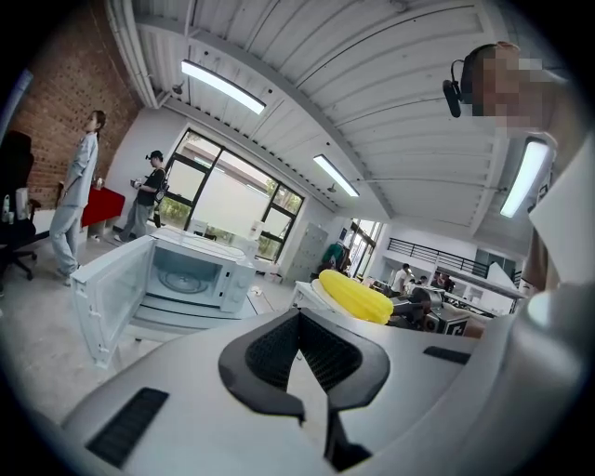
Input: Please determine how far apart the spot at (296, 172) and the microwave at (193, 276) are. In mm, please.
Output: The spot at (296, 172) and the microwave at (193, 276) are 3506mm apart.
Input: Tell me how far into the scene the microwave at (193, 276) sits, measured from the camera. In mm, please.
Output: The microwave at (193, 276) is at a depth of 658mm.
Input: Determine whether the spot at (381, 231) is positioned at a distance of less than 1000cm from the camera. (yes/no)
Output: Yes.
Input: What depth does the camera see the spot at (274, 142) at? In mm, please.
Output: Along the camera's viewing axis, the spot at (274, 142) is 2529mm out.
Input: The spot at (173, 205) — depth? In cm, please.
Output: The spot at (173, 205) has a depth from the camera of 245.3cm.
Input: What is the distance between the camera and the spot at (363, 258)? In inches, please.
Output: From where the picture was taken, the spot at (363, 258) is about 243.2in away.
